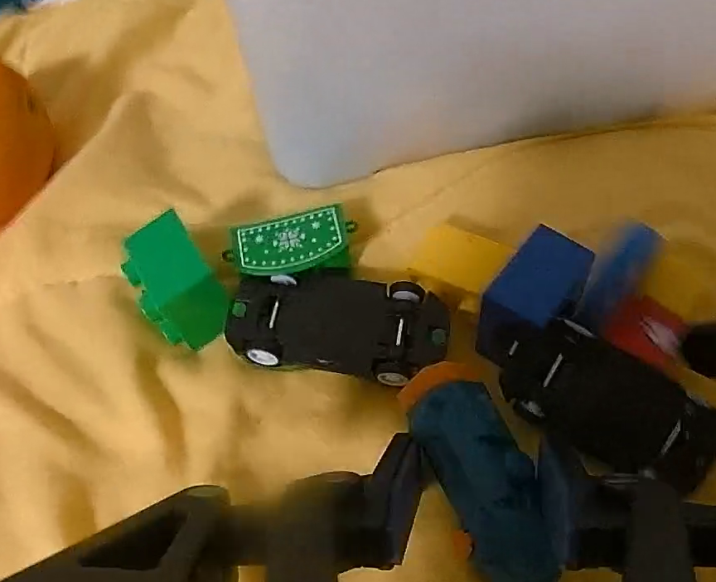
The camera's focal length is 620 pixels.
**Question:** Can you tell how far the spot at pixel (670,130) is from the camera?
**Answer:** ~23 centimeters

**Question:** The spot at pixel (374,16) or the spot at pixel (248,127): which one is nearer the camera?
**Answer:** The spot at pixel (374,16)

**Question:** Say the depth of the spot at pixel (587,266).
**Answer:** ~16 centimeters

**Question:** If you stretched a string from the spot at pixel (558,269) straight to the spot at pixel (670,130), how long would it be?
**Answer:** ~12 centimeters

**Question:** please estimate depth for the spot at pixel (379,24)
**Answer:** ~18 centimeters

**Question:** Depth reading at the spot at pixel (20,494)?
**Answer:** ~16 centimeters

**Question:** Please report the distance between the lens and the spot at pixel (558,269).
**Answer:** ~16 centimeters

